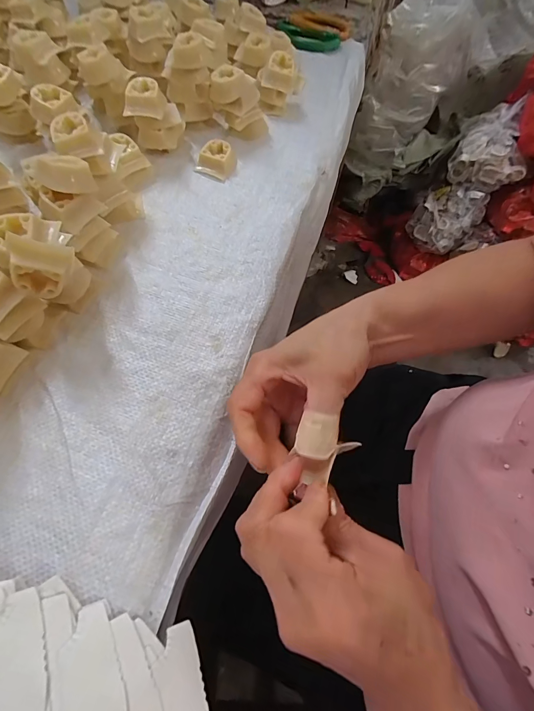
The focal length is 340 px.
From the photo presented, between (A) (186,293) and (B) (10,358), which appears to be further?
(A) (186,293)

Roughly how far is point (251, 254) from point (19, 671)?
326 millimetres

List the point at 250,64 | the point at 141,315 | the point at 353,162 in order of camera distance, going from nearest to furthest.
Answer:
the point at 141,315, the point at 250,64, the point at 353,162

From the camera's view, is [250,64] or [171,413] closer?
[171,413]

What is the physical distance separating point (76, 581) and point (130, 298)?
0.21m

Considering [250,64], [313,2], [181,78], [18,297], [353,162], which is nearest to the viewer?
[18,297]

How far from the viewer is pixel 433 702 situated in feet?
0.49

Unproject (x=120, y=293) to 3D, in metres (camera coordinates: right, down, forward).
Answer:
(-0.132, -0.055, 0.310)

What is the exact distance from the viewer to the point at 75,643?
0.632ft

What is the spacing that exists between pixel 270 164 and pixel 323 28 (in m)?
0.32

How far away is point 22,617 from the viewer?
0.19 metres

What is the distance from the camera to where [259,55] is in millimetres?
413

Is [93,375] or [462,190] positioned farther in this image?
[462,190]

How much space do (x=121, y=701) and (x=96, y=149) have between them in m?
0.39

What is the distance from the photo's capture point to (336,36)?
51.0 centimetres

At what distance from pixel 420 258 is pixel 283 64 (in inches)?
35.94

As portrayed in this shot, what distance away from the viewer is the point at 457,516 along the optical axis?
0.763ft

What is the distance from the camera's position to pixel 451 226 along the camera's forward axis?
1.08 m

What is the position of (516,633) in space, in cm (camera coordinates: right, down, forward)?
(13.5, 15.1, 18.7)

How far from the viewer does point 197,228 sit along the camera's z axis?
346 mm

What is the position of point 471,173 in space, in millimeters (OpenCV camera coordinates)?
(606, -538, 1020)

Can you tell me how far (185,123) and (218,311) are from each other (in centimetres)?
25.8

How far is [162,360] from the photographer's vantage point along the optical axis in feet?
0.92
